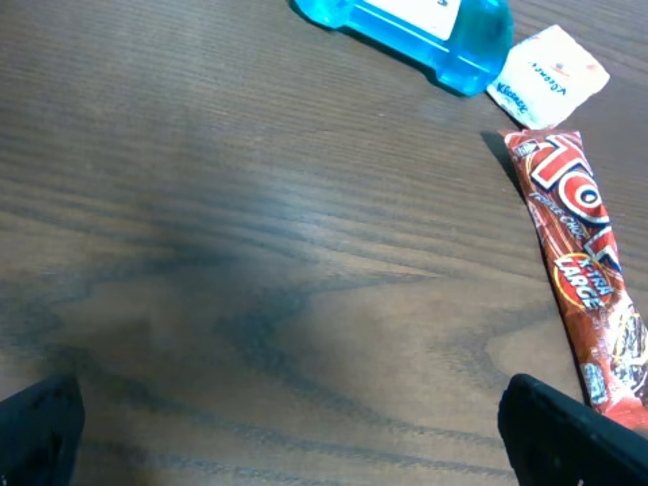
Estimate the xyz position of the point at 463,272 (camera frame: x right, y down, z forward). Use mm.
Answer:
(73, 15, 237)

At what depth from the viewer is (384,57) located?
0.900ft

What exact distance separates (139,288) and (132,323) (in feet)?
0.048

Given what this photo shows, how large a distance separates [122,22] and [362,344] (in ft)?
0.660

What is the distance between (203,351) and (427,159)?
0.163 m

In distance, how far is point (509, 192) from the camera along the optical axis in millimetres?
270

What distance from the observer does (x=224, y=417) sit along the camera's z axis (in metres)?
0.168

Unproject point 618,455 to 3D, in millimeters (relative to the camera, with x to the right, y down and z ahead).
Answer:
(42, 30, 65)

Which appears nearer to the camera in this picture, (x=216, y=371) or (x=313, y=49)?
(x=216, y=371)

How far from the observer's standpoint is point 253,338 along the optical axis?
0.183 m

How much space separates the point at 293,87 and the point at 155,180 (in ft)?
0.312

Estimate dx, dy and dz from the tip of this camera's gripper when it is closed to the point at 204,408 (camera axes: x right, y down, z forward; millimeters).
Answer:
(-38, 30, 72)

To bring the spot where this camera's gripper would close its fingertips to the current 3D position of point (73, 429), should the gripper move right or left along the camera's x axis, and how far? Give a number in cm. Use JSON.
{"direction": "left", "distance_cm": 4.9}

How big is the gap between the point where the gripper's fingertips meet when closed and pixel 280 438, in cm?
9.0

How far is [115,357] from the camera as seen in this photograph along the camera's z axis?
0.161 meters

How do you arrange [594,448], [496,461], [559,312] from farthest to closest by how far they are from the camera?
1. [559,312]
2. [496,461]
3. [594,448]

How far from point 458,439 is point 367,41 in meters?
0.228

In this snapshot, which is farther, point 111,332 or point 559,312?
point 559,312

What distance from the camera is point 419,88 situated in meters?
0.275

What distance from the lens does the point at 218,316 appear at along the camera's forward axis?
181mm

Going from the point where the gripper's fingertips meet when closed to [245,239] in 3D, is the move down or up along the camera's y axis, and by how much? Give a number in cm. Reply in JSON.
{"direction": "up", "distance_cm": 3.5}

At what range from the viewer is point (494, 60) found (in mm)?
264

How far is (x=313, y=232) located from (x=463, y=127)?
12.9cm

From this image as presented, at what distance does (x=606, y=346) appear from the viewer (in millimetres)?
232

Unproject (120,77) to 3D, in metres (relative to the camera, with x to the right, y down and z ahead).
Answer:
(-0.099, -0.080, 0.205)

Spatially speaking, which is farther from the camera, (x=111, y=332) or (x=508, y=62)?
(x=508, y=62)

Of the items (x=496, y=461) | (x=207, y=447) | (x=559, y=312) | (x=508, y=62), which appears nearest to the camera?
(x=207, y=447)
